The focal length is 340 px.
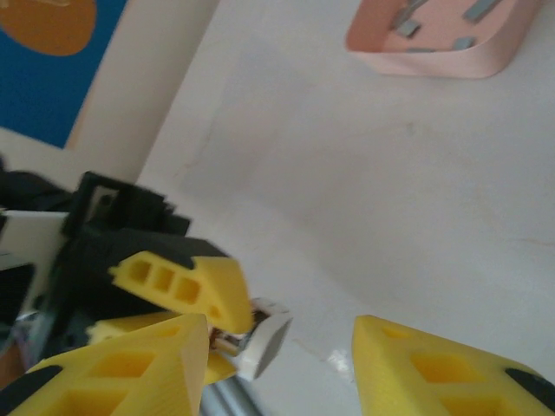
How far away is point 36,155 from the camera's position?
0.622 metres

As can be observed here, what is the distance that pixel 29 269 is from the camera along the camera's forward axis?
149 millimetres

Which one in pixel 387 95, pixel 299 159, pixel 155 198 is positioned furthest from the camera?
pixel 299 159

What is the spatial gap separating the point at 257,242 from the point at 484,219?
8.58 inches

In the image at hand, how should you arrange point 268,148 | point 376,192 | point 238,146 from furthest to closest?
point 238,146 → point 268,148 → point 376,192

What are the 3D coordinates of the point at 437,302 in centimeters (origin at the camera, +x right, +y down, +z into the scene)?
(10.7, 6.3, 22.4)

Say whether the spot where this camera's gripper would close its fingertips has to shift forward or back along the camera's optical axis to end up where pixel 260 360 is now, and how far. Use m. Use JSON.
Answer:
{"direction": "forward", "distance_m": 0.055}

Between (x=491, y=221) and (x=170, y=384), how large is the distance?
0.721 feet

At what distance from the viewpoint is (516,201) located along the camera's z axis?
20.9cm

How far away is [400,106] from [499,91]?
74 mm

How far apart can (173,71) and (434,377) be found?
2.496 feet

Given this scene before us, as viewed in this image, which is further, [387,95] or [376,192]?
[387,95]

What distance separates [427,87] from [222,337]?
24.8 centimetres

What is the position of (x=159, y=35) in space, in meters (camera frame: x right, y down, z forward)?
(-0.231, -0.344, 0.676)

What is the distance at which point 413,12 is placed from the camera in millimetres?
307

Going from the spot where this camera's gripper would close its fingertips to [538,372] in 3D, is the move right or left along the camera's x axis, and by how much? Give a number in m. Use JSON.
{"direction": "right", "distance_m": 0.139}

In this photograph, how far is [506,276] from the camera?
7.94 inches

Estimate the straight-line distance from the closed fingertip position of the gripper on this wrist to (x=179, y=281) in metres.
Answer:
0.071

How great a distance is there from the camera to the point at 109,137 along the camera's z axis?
68.3cm

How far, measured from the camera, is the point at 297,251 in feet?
1.063

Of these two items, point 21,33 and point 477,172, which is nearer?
point 477,172

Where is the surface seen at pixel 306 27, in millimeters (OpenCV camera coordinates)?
(38, -225, 422)

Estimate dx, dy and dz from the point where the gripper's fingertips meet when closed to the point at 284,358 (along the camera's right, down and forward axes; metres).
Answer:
(0.006, 0.099, 0.205)

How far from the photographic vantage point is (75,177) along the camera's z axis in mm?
672

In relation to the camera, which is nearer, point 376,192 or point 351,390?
point 351,390

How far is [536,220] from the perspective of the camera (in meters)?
0.199

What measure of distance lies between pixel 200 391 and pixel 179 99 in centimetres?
63.9
